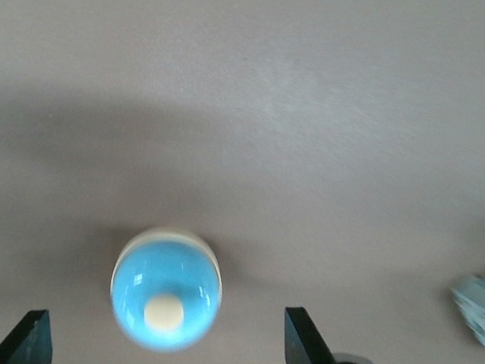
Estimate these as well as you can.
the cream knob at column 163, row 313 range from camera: 7 inches
